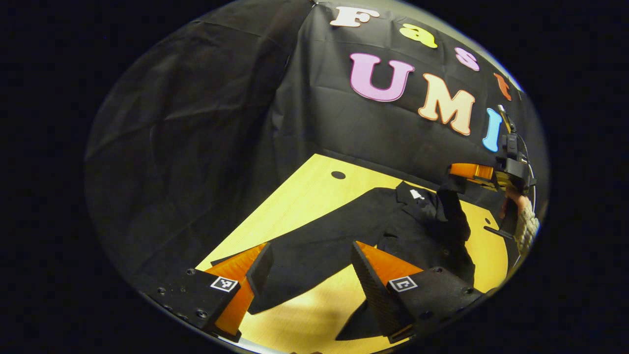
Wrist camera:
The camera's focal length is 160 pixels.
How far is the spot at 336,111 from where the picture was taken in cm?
approx. 70.0 cm

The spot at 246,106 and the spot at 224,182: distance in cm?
approx. 32.8 cm

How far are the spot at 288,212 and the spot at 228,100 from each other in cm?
approx. 42.9 cm

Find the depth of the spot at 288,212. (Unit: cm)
approx. 31.7 cm

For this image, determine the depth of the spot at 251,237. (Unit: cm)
approx. 24.0 cm

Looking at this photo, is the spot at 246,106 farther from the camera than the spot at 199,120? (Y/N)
Y

